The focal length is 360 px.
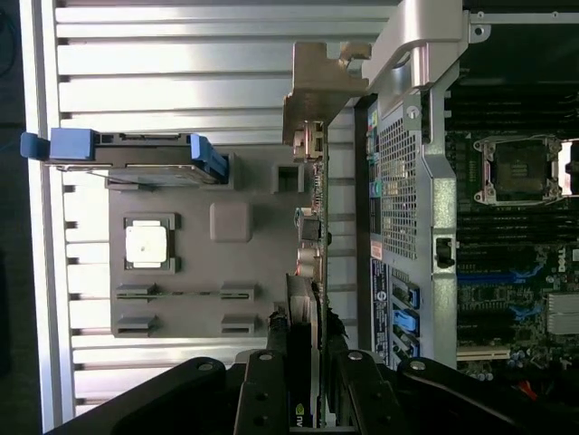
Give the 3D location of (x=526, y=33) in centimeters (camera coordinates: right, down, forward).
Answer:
(16.7, -13.3, 24.8)

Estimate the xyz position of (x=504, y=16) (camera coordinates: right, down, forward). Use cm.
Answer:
(14.1, -13.4, 23.1)

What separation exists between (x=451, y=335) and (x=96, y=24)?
1.513ft

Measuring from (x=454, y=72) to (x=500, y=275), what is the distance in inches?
9.60

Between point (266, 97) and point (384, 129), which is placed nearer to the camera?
point (384, 129)

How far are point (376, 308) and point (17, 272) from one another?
1510 mm

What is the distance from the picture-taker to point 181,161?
0.784 feet

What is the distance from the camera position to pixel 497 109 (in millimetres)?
381

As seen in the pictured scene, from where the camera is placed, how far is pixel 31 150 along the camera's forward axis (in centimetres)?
22.7

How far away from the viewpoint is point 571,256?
0.392 m

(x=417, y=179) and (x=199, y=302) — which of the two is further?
(x=199, y=302)

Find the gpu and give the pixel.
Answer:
(309, 246)

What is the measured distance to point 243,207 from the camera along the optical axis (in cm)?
25.1

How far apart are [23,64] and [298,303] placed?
0.436 metres

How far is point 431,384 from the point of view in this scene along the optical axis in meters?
0.092

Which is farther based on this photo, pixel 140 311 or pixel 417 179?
pixel 140 311

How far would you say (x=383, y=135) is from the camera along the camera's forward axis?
332 mm

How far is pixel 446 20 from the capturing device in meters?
0.228
